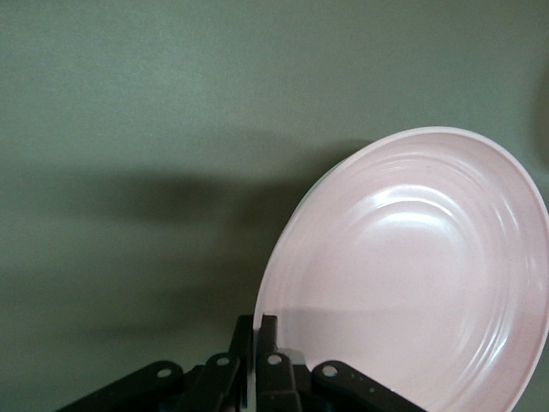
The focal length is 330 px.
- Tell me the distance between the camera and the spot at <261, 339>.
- About 0.136 meters
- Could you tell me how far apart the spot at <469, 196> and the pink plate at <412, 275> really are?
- About 0.056 meters
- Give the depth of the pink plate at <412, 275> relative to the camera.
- About 0.195 meters
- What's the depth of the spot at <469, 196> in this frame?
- About 0.189 meters
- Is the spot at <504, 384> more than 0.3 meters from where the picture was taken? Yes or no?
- No
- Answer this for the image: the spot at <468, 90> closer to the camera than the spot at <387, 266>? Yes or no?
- No
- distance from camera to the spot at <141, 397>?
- About 0.098 meters
